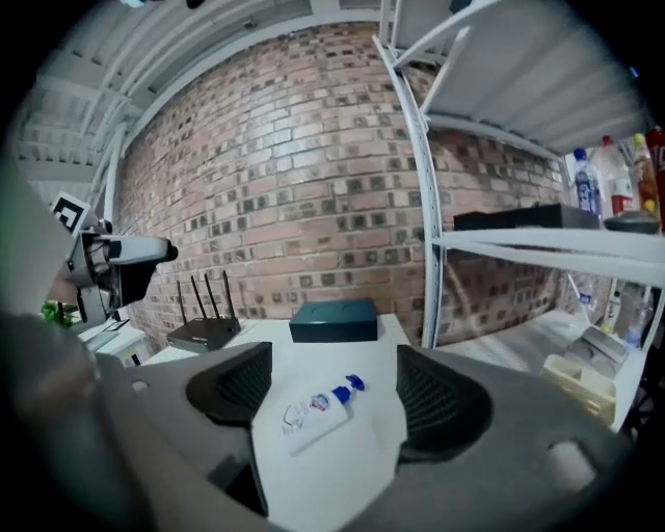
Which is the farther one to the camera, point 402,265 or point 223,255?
point 223,255

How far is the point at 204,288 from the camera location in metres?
0.61

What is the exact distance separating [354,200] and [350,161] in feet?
0.44

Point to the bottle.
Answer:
(317,406)

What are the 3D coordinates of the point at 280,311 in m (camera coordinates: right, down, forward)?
(-0.202, 0.176, 0.571)

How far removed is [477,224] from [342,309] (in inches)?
16.62

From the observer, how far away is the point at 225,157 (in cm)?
50.3

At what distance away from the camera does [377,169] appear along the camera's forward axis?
0.45 metres

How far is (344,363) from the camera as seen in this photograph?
32.4 cm

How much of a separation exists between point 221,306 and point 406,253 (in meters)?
0.78

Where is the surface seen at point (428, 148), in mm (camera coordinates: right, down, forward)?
(287, -352, 364)

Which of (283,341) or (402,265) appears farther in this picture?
(402,265)

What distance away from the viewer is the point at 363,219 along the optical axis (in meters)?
0.48

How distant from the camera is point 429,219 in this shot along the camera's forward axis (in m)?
0.41

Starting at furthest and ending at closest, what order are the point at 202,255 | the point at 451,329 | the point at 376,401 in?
the point at 202,255 → the point at 451,329 → the point at 376,401

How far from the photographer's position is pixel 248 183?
0.51 meters

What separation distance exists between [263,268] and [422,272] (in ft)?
1.84

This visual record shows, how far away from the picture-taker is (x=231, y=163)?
0.51 m
